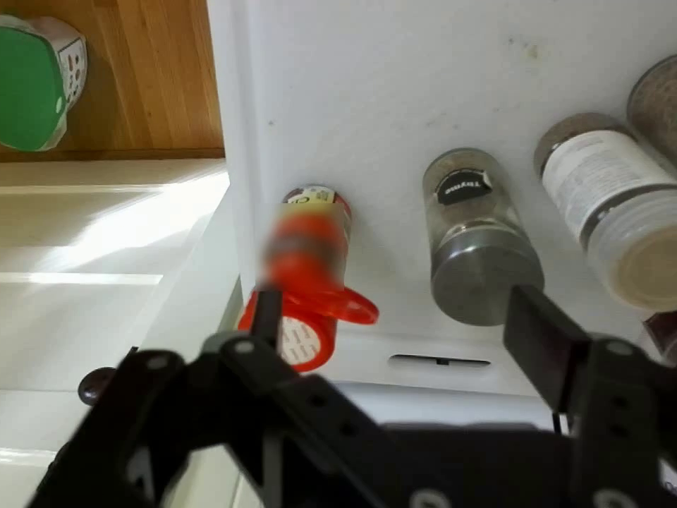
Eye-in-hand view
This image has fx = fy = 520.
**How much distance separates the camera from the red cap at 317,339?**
0.227 metres

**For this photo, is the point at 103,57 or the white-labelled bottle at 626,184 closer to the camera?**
The white-labelled bottle at 626,184

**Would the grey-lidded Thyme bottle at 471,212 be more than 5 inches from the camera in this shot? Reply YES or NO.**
YES

